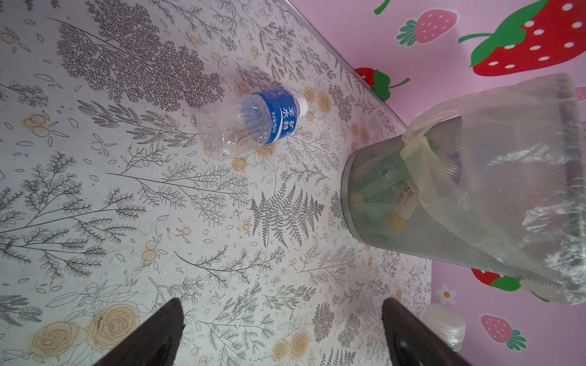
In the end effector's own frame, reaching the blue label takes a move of 3 mm to the left, 69 mm up and 223 mm forward.
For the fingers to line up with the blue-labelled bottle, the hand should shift 51 mm to the left.
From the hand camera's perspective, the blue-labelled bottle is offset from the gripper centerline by 43 mm up.
